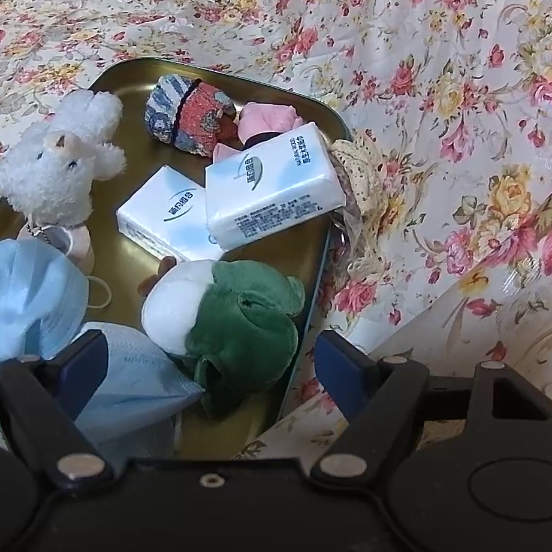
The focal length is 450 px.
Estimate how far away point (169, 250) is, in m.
0.265
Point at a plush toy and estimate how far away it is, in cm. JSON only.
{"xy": [45, 176], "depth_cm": 24.0}
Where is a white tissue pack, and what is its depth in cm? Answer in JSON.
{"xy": [284, 181], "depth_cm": 22.7}
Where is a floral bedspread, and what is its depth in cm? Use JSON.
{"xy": [480, 0], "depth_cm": 23.2}
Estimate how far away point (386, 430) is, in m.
0.063
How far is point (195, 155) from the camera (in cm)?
33.3
